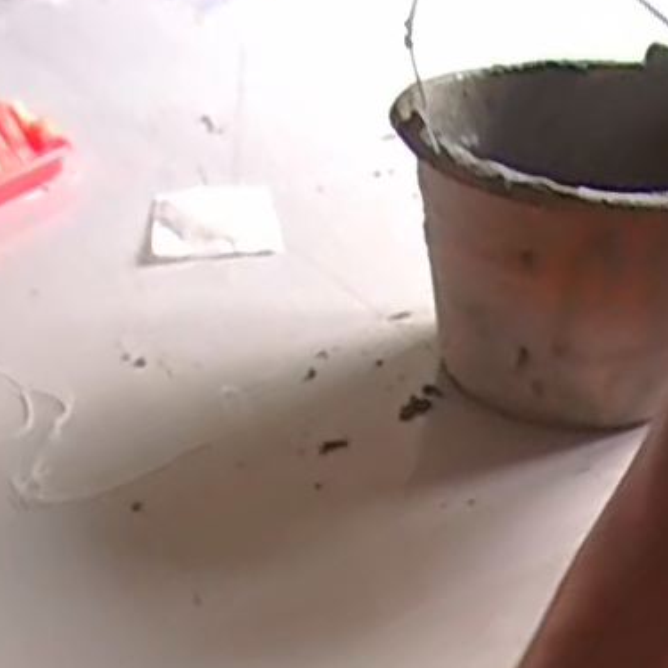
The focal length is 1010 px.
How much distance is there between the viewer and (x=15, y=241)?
110.4 centimetres

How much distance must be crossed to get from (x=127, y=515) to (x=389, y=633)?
0.181 metres

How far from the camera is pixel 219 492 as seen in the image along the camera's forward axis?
2.082 ft

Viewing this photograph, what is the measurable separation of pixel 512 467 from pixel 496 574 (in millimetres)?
102

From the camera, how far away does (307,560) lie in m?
0.581

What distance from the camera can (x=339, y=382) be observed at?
0.742m

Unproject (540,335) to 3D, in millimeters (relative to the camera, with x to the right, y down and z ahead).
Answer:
(128, 1, 629)

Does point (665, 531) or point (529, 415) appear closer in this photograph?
point (665, 531)

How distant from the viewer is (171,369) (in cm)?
77.5

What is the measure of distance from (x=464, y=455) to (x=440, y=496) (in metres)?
0.045

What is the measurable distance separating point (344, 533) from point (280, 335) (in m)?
0.351

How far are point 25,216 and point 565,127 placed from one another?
612mm

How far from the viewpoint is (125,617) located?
54.3 centimetres

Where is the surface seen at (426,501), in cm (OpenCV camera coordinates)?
(5.7, 10.3, 62.0)

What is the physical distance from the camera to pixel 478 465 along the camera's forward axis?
650mm

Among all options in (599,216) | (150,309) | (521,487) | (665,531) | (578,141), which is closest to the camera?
(665,531)

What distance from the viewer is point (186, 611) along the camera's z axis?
54.6 cm

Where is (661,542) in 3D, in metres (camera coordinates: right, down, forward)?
(0.104, 0.066, 0.321)

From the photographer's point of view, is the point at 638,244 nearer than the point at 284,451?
Yes

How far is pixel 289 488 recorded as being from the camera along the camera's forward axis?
2.078ft

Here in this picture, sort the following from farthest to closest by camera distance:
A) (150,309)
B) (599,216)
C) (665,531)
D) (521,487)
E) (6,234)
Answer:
(6,234), (150,309), (521,487), (599,216), (665,531)

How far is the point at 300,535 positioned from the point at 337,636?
0.084 m

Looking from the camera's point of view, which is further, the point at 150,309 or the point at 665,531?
the point at 150,309
